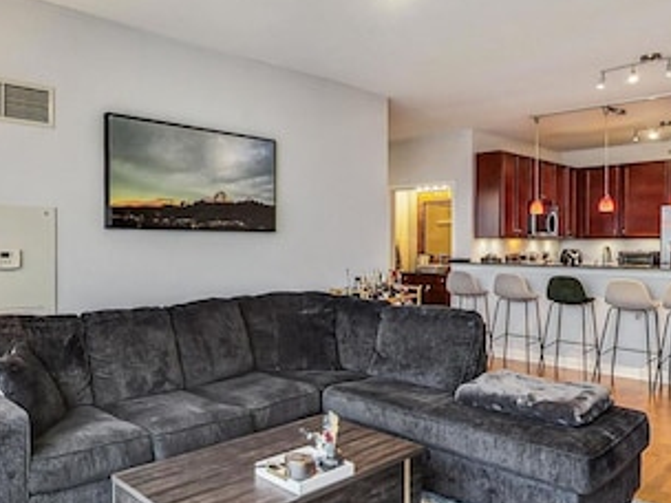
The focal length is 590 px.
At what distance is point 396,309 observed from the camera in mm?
4037

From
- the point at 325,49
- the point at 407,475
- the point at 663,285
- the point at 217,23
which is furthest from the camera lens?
the point at 663,285

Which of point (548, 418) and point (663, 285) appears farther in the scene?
point (663, 285)

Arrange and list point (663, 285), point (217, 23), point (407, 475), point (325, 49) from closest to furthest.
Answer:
point (407, 475) → point (217, 23) → point (325, 49) → point (663, 285)

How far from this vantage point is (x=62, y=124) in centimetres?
319

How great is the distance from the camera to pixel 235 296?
163 inches

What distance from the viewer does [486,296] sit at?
707 cm

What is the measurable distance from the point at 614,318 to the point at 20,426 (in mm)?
5709

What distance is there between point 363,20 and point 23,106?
2.11 meters

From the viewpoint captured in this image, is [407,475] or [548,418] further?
[548,418]

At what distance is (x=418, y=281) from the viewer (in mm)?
8019

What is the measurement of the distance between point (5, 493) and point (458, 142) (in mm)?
6614

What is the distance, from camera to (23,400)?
226cm

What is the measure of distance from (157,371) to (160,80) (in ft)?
6.24

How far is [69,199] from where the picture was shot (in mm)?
3231

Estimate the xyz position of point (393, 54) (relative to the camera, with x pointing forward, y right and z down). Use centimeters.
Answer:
(450, 37, -144)

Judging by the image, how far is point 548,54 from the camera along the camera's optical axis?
4.67 metres

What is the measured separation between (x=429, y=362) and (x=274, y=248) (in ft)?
4.98

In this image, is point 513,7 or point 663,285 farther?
point 663,285

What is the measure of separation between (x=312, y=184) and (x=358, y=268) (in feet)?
3.17

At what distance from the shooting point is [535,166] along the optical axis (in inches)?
320

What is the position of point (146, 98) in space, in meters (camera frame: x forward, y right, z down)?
(3.67, -1.23, -1.00)

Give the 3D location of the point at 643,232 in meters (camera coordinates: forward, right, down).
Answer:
(8.54, 3.69, -0.25)
